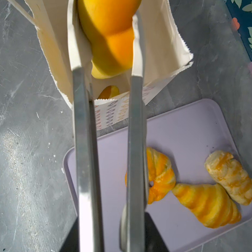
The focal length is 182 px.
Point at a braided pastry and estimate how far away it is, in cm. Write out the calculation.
Pixel: (230, 177)
Endpoints: (222, 186), (242, 167)
Span in pixels = sqrt((242 - 222)^2 + (186 - 167)^2) = 28 px
True span ≈ 5.6 cm
Distance from the camera = focal length * true span / span in pixels = 182 * 5.6 / 28 = 36.4 cm
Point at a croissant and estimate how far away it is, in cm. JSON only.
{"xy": [205, 205], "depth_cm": 36.5}
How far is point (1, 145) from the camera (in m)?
0.391
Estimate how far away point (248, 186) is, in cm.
37.3
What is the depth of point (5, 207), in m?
0.374
